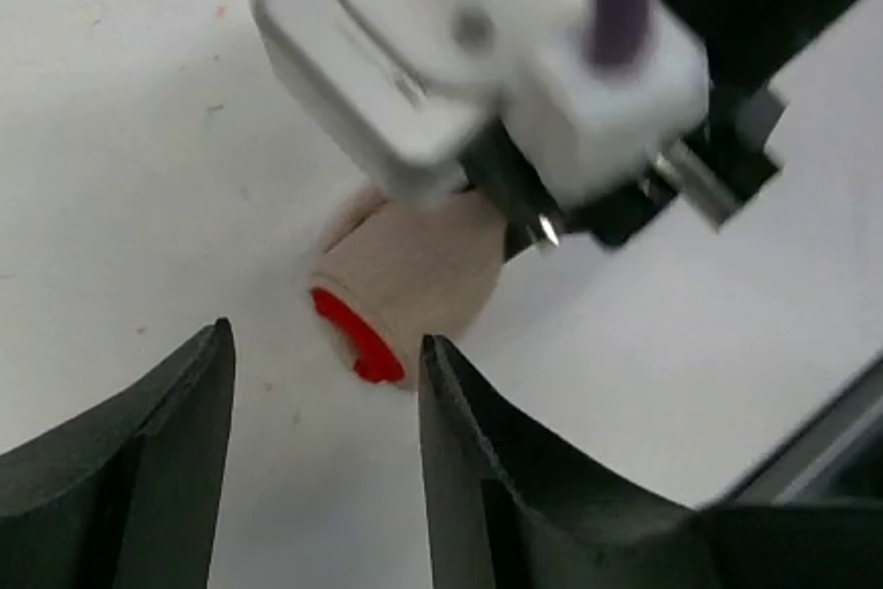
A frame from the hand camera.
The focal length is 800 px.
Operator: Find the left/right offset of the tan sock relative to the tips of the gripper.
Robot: 0.019 m to the right
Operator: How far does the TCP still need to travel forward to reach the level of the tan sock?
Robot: 0.065 m
